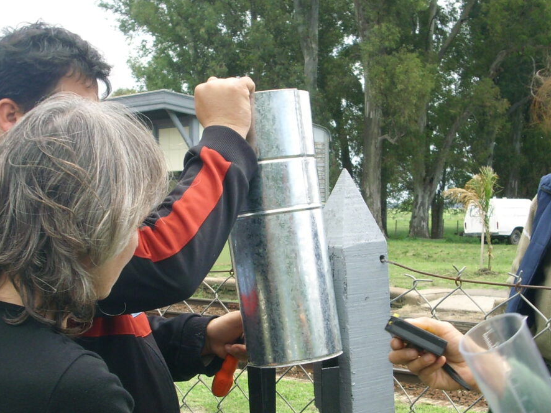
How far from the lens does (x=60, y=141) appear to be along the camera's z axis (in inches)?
50.4

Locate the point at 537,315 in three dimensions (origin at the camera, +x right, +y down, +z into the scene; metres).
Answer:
(0.96, 0.40, 2.65)

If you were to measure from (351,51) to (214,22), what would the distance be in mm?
6326

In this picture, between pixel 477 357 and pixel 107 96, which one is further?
pixel 107 96

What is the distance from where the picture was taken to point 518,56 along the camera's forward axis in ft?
97.6

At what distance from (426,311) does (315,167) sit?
664 centimetres

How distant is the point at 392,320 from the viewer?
150 centimetres

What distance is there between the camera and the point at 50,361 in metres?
1.17

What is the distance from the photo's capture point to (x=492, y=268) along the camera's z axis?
1629 centimetres

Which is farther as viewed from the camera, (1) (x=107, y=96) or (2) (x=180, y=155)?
(2) (x=180, y=155)

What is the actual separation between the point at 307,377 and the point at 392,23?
2152cm

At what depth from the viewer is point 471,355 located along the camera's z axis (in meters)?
1.14

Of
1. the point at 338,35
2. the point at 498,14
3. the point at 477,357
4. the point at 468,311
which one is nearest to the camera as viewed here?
the point at 477,357

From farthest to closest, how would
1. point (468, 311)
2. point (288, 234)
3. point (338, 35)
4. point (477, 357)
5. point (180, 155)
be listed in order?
point (338, 35) → point (180, 155) → point (468, 311) → point (288, 234) → point (477, 357)

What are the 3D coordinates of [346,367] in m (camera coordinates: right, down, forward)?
(0.15, 0.33, 1.47)

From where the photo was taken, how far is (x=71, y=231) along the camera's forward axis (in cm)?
124

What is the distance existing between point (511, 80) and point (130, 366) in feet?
106

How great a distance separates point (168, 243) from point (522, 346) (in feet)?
2.19

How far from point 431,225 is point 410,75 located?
1074cm

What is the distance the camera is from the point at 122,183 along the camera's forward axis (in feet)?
4.21

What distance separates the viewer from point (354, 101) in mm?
31376

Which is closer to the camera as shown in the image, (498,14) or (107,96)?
(107,96)

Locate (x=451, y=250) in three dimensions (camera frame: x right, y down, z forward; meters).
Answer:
(5.04, 1.28, 20.74)
